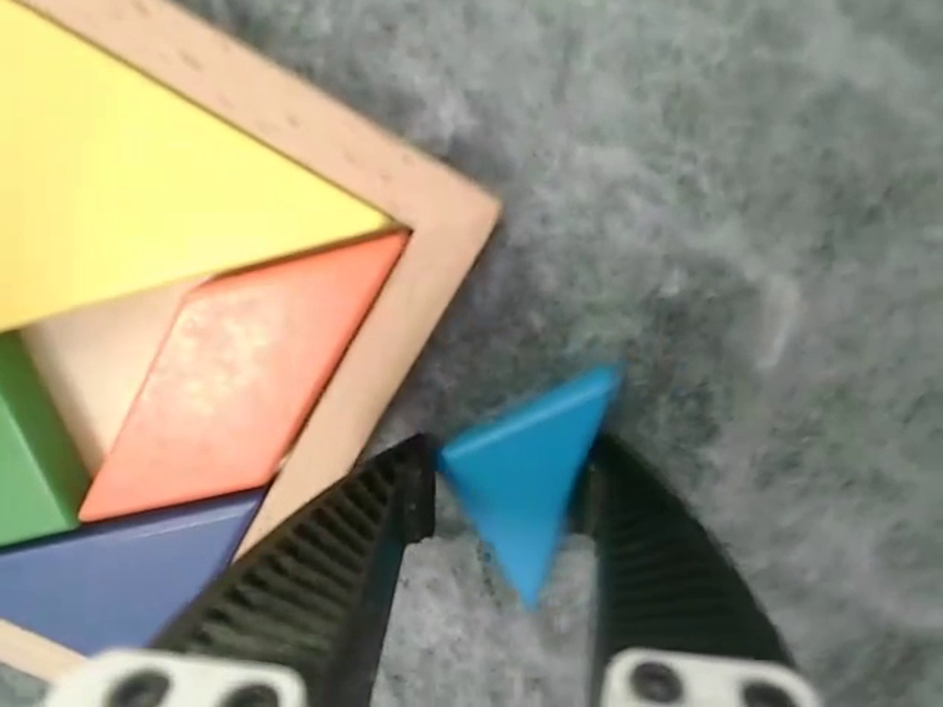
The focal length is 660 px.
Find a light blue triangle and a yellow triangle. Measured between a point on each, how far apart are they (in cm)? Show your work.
Light blue triangle: pixel (523, 470), depth ≈ 11.1 cm
Yellow triangle: pixel (133, 193), depth ≈ 9.6 cm
Gap across the image ≈ 7.2 cm
Depth gap = 11.1 - 9.6 = 1.5 cm
Straight-line distance = √(gap across the image² + depth gap²) = √(7.2² + 1.5²) = 7.4 cm
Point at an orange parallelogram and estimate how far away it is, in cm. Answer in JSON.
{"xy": [236, 370], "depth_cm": 10.7}
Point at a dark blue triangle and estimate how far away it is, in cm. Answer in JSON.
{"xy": [117, 575], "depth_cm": 12.0}
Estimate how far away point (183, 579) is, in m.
0.120
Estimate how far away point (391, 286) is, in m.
0.102
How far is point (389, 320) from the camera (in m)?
0.103
